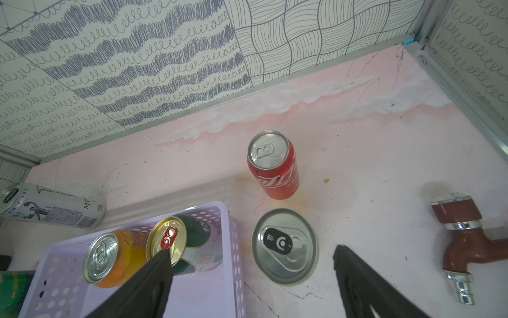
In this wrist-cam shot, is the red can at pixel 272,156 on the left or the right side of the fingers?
I'd say right.

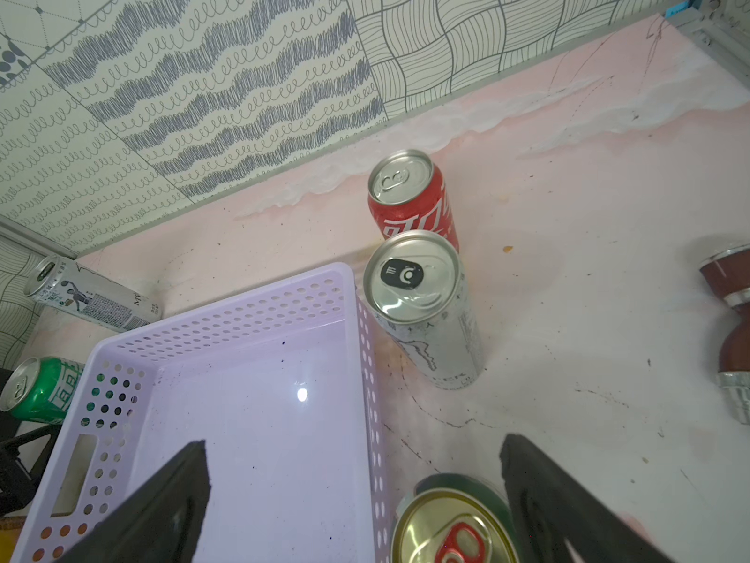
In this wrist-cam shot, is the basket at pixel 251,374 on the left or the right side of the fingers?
I'd say left.

